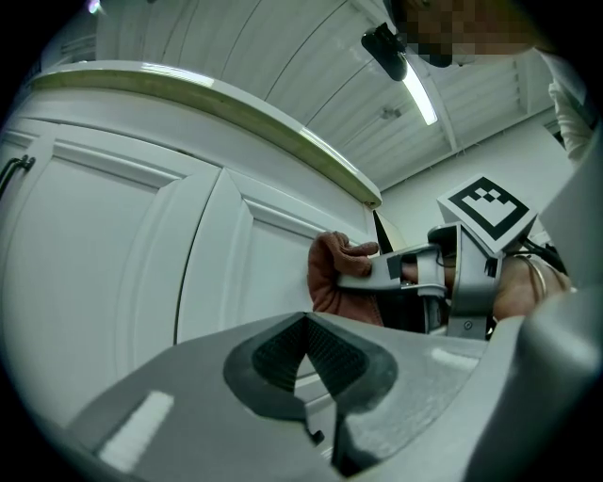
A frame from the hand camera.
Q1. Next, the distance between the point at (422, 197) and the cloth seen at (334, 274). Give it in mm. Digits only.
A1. 2909

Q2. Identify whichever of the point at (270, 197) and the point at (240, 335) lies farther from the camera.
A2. point at (270, 197)

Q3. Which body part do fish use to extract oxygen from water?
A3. Fish use their gills to extract oxygen from water.

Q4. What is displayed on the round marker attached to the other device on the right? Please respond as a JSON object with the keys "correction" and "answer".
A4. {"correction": "The marker is square, not round.", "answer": "It displays a black-and-white pattern."}

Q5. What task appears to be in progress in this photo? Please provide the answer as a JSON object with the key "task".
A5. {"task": "wiping the front of a cabinet with a cloth"}

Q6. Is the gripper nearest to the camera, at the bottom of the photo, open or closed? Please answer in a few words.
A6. Nearly closed, with a small gap.

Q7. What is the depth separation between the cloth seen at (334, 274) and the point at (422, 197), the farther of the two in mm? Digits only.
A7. 1856

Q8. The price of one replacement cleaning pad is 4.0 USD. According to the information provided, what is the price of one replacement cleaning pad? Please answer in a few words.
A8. 4.0 USD

